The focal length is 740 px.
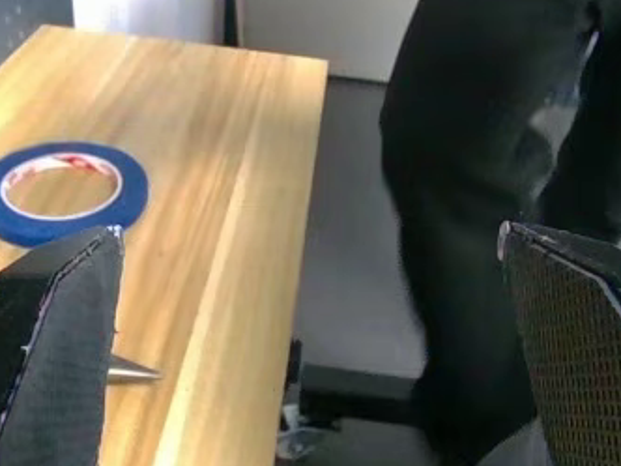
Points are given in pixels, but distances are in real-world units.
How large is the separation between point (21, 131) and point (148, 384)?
24.8cm

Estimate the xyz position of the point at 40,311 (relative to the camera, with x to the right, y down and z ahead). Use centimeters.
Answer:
(-2.7, 0.8, 7.3)

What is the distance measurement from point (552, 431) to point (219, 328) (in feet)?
1.025

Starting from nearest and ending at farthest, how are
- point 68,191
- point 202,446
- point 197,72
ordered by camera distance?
point 202,446 < point 68,191 < point 197,72

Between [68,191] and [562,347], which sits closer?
[562,347]

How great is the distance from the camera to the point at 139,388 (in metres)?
0.357

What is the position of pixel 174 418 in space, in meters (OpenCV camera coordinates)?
(-0.064, 0.087, 0.347)

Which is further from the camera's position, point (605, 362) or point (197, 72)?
point (197, 72)

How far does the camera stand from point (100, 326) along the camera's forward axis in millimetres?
95

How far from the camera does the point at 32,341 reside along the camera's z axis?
2.74 inches

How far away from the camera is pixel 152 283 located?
16.22 inches

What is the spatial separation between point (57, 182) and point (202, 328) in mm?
157

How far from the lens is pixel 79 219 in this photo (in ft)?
1.441

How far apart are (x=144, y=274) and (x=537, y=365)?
1.120 ft

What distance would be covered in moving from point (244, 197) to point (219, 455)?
196mm

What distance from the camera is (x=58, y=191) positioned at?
1.515ft

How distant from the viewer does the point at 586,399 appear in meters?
0.083

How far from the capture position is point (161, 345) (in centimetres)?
37.9

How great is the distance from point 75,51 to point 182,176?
0.207 m

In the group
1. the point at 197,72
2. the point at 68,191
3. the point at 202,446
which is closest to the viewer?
the point at 202,446

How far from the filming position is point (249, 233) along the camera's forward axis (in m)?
0.462

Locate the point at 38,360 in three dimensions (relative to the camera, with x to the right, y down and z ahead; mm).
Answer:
(-26, 12, 70)
